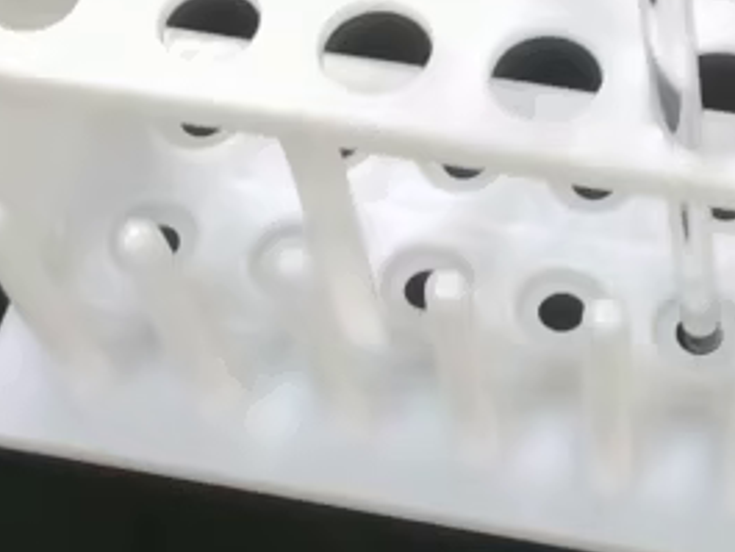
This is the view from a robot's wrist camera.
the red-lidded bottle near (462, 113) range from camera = no red-lidded bottle in view
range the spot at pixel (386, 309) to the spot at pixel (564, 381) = 4.0cm
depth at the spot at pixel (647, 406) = 33.0cm
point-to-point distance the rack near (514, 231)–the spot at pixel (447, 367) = 6.2cm
